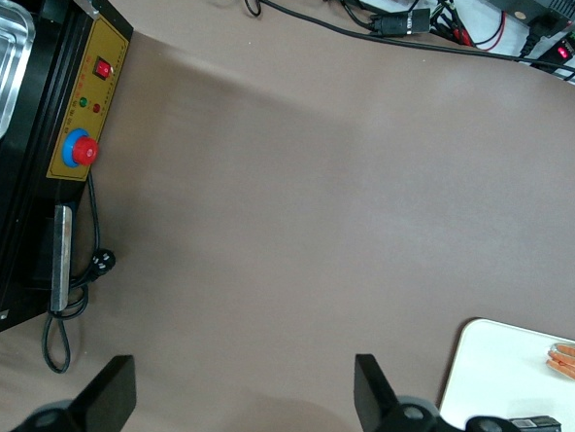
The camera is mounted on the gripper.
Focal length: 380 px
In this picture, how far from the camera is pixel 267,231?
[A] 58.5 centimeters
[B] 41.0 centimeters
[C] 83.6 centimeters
A
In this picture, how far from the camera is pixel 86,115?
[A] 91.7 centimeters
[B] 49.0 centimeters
B
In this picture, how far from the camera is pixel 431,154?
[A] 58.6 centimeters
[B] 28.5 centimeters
A
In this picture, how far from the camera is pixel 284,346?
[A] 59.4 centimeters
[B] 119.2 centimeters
A
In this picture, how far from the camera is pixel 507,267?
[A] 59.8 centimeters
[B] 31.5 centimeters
A
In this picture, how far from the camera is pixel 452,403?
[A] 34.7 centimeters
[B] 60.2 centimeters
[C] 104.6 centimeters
B
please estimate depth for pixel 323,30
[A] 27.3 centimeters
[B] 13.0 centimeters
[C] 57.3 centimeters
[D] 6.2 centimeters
C
